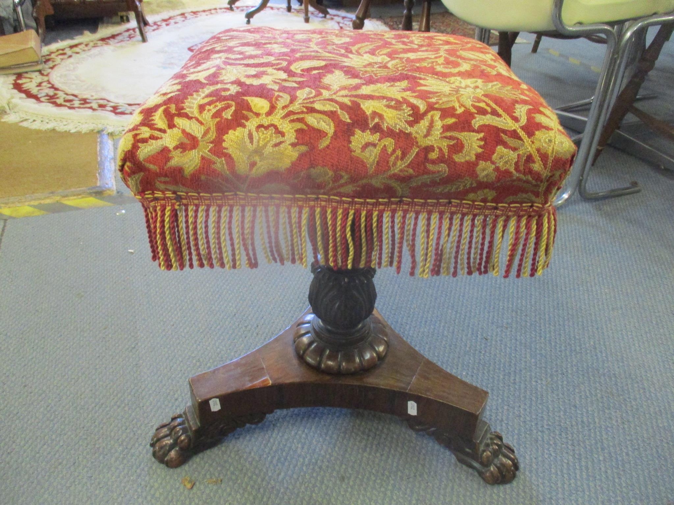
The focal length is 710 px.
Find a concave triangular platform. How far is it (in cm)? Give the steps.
Pixel: (360, 390)
Edge pixels: (193, 395), (482, 409)
Span in the image = √((482 - 193)² + (409 - 395)²) = 289 px
Actual span ≈ 30.9 cm
Depth = focal length · actual span / span in the image = 710 · 30.9 / 289 = 75.9 cm
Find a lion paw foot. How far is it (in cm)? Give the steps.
Pixel: (172, 442)
Edge pixels: (166, 465), (180, 414)
Span in the image = √((180 - 166)² + (465 - 414)²) = 53 px
Actual span ≈ 5.6 cm
Depth = focal length · actual span / span in the image = 710 · 5.6 / 53 = 75.0 cm
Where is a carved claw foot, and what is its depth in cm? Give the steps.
Pixel: (193, 436)
Edge pixels: (152, 448), (265, 413)
Span in the image = √((265 - 152)² + (448 - 413)²) = 118 px
Actual span ≈ 12.7 cm
Depth = focal length · actual span / span in the image = 710 · 12.7 / 118 = 76.4 cm
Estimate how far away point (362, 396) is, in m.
0.767
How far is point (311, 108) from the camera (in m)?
0.591
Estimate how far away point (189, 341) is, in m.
0.908
